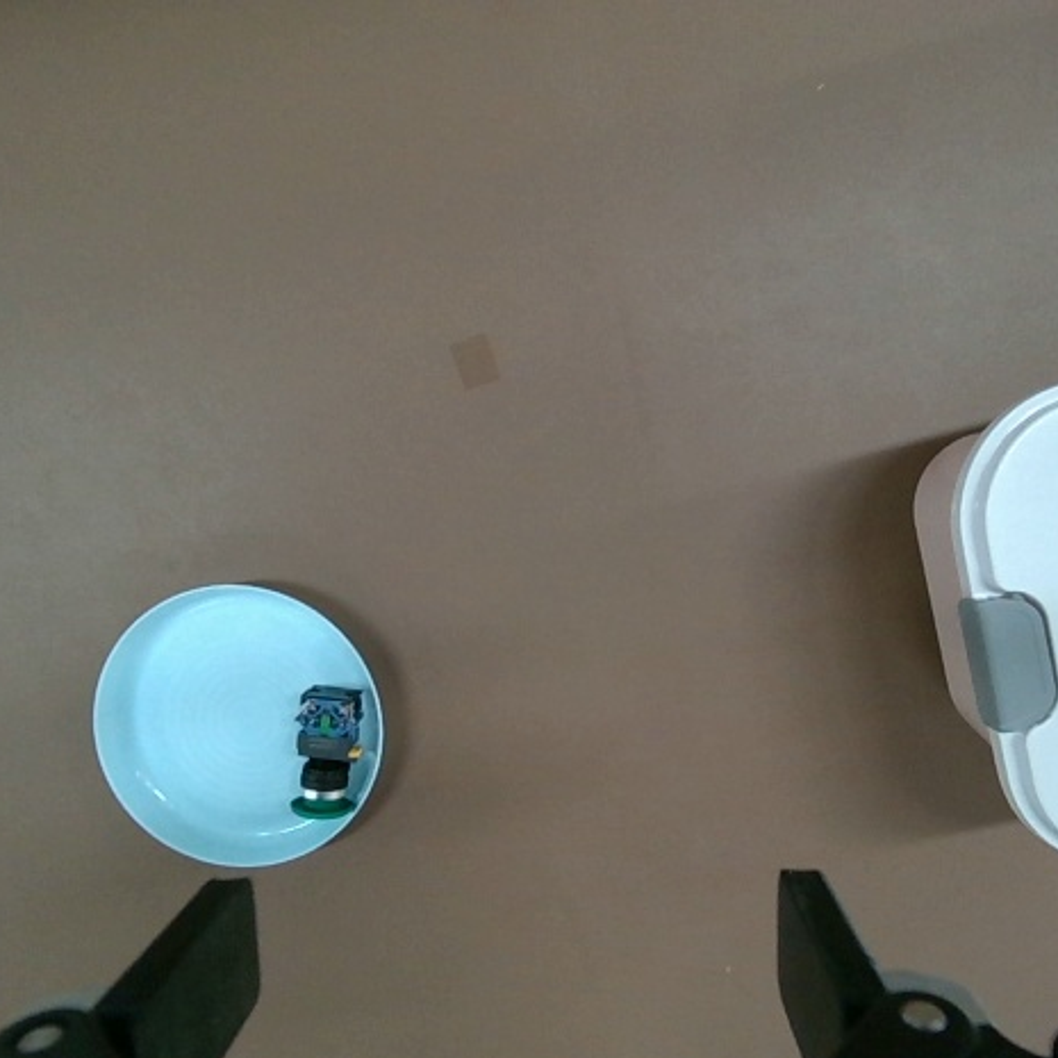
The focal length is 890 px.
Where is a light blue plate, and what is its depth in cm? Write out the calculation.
Location: (199, 688)
Edge pixels: (94, 725), (381, 725)
Span in the image = 381 - 94 = 287 px
Real span ≈ 18.4 cm
Depth = focal length × real span / span in the image = 890 × 18.4 / 287 = 57.1 cm
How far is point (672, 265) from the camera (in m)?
0.539
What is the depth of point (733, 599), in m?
0.561
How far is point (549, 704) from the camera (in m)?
0.570
